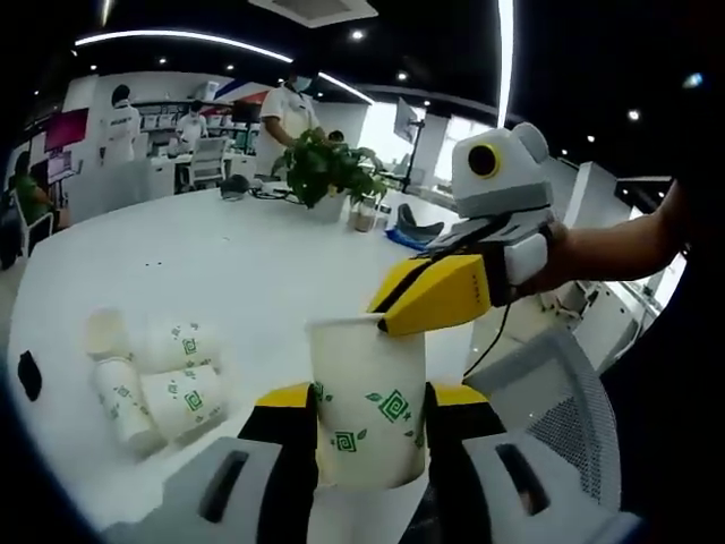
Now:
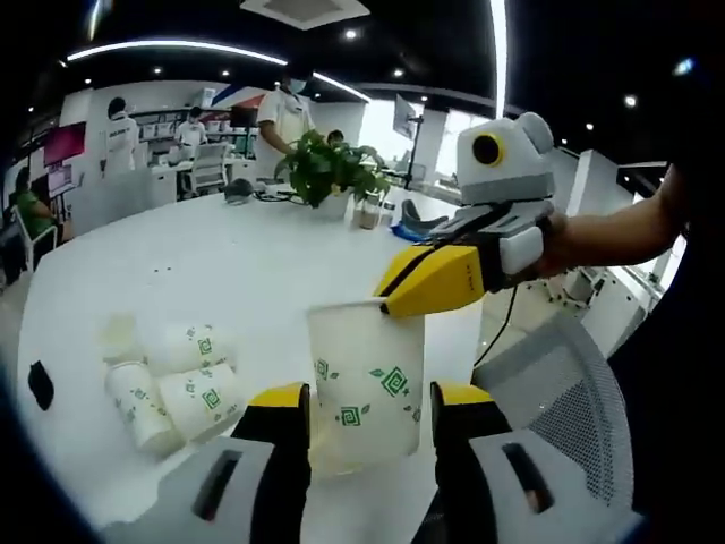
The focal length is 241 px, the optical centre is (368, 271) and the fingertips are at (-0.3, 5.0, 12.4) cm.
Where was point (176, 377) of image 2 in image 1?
[160, 377]
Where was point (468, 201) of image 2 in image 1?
[464, 214]
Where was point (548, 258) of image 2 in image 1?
[546, 273]
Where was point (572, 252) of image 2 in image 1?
[573, 263]
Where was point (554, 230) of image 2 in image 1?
[555, 240]
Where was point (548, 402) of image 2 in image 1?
[540, 414]
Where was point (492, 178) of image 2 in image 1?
[487, 189]
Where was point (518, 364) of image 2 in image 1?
[510, 374]
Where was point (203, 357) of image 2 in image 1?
[187, 357]
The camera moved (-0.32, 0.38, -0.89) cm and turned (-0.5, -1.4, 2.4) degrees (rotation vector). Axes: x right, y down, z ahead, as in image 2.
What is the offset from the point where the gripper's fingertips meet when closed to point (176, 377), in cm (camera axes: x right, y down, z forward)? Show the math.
In image 1: (160, 377)
Lens distortion: too large to triangulate
Estimated depth ≈ 15.7 cm
Right of the camera ≈ -18.1 cm
Down from the camera ≈ 10.1 cm
Offset = (right, down, depth) - fingertips = (-18.1, 10.1, 15.7) - (-0.3, 5.0, 12.4) = (-17.8, 5.1, 3.3) cm
Is that point where the fingertips would close? no
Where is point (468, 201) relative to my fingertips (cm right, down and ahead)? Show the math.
In image 1: (464, 214)
Lens distortion: small
With the camera's turn undone = (464, 214) rotated by (0.5, 1.4, -2.4) degrees = (469, 207)
Disparity in y = 207 - 201 = 6 px, too small to triangulate
Estimated depth ≈ 18.5 cm
Right of the camera ≈ 8.5 cm
Down from the camera ≈ -6.0 cm
Offset = (right, down, depth) - fingertips = (8.5, -6.0, 18.5) - (-0.3, 5.0, 12.4) = (8.8, -11.0, 6.1) cm
Is that point where the fingertips would close? no
